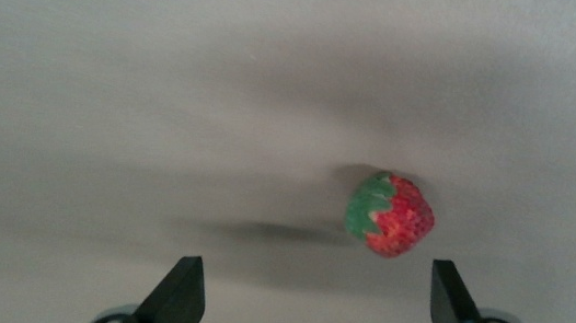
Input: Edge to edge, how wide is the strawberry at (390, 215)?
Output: roughly 3.2cm
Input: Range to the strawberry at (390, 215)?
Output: roughly 16.0cm
